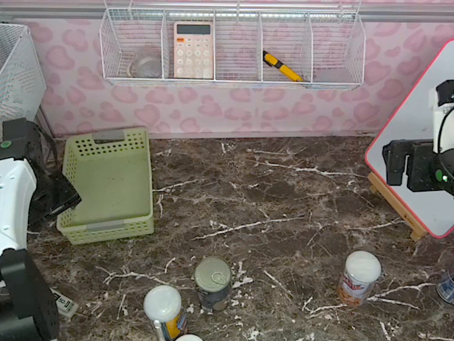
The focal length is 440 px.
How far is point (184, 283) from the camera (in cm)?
95.1
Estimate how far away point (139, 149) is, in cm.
118.4
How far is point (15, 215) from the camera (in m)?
0.54
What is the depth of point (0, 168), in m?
0.60
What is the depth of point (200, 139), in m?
1.24
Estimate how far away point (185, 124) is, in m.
1.25
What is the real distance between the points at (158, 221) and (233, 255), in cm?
20.6
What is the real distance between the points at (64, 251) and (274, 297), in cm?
49.0
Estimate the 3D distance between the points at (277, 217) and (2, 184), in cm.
64.6
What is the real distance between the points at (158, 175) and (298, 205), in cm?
37.2
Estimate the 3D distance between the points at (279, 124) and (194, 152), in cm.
26.0
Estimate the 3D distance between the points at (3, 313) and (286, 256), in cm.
62.5
